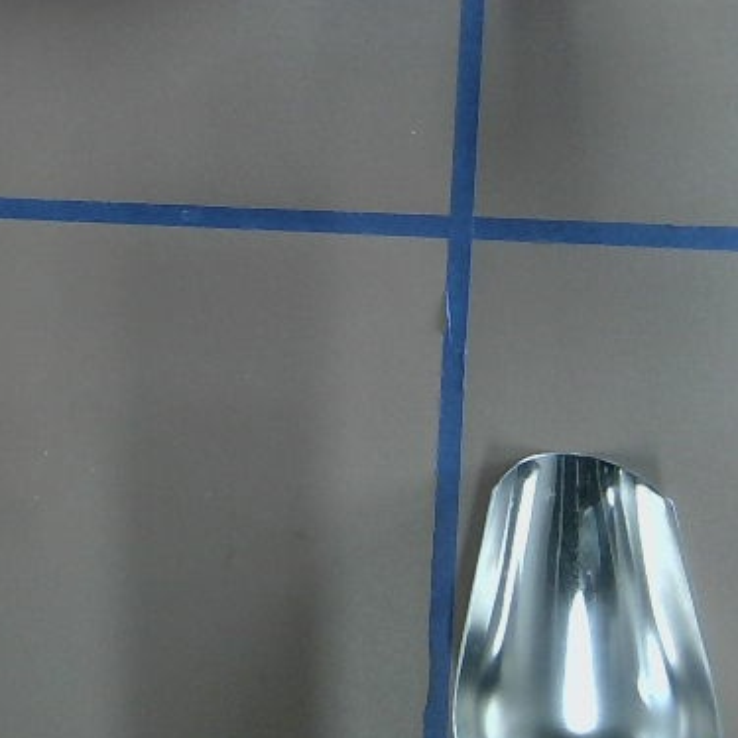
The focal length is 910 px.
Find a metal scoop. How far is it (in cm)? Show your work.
Position in the image: (581, 640)
Endpoints: (471, 601), (691, 601)
Size in the image = 691 - 471 = 220 px
Real size ~ 8.5 cm
Distance = focal length * real size / size in the image = 910 * 8.5 / 220 = 35.2 cm
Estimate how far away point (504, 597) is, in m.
0.363
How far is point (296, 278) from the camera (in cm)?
40.5
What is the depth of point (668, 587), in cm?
35.8
